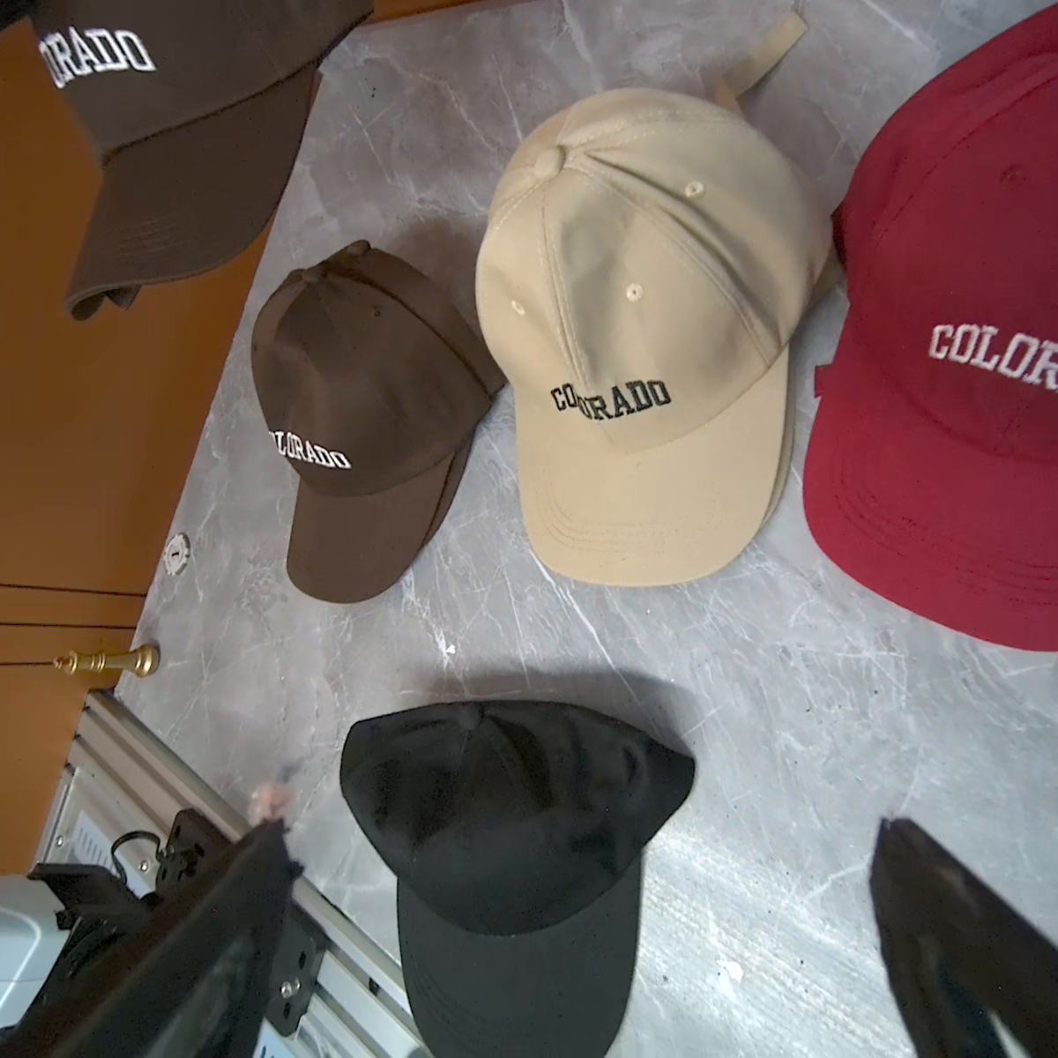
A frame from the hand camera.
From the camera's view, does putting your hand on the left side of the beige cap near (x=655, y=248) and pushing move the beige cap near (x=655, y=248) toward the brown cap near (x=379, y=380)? no
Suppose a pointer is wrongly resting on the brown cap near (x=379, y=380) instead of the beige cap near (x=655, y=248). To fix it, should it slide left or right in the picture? right
